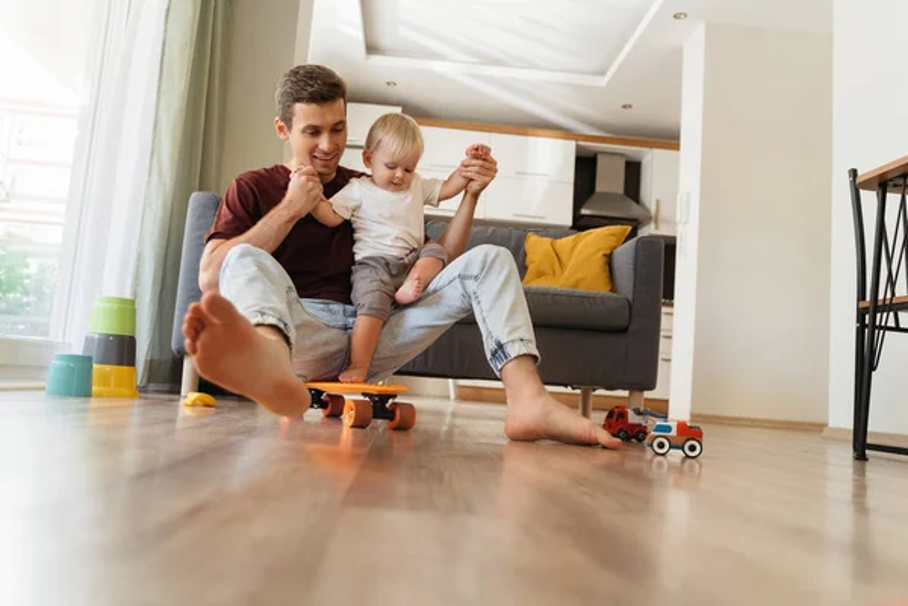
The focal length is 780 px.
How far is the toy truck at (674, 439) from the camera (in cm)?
150.6
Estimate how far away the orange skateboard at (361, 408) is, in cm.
156.1
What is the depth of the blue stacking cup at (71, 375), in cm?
208.4
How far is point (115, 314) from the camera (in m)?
2.35
